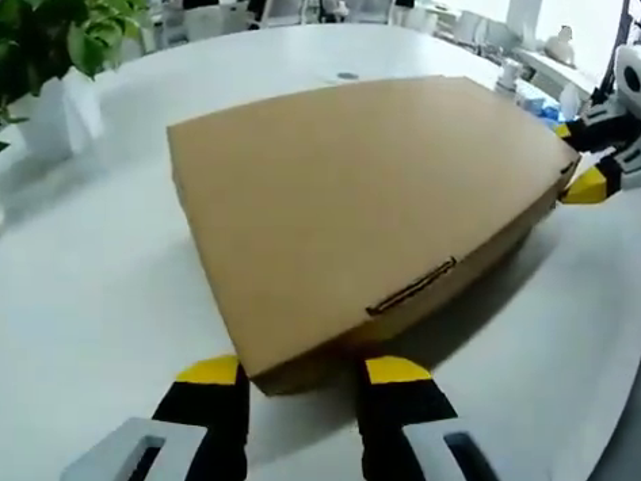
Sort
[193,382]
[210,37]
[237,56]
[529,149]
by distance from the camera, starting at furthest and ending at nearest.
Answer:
[210,37] > [237,56] > [529,149] > [193,382]

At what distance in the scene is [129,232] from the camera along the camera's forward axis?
215 mm

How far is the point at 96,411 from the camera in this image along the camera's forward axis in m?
0.121

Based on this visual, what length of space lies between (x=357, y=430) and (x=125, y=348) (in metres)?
0.158

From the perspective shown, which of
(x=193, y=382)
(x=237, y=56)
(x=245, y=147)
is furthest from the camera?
(x=237, y=56)

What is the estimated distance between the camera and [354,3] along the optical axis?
2.240 metres

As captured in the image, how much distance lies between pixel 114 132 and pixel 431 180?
0.440 metres

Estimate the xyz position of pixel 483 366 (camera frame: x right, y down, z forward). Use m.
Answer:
(0.111, 0.086, 0.158)

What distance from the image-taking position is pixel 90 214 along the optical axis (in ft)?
0.741

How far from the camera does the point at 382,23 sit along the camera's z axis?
97.05 inches

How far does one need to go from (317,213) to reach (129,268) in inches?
6.92

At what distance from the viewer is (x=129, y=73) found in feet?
1.759

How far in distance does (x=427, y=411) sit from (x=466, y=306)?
0.449 ft

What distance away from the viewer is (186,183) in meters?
0.119

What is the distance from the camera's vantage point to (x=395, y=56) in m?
0.570

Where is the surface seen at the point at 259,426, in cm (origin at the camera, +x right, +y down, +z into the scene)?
(-3.3, 10.6, 13.6)

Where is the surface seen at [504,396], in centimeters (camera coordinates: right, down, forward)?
(12.6, 10.6, 14.3)

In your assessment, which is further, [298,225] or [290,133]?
[290,133]

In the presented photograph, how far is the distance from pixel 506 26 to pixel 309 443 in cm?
466.7

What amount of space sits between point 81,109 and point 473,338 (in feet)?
1.731

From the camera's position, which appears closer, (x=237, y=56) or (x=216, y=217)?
(x=216, y=217)

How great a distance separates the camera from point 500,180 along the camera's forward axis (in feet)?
0.432

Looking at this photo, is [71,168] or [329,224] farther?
[71,168]
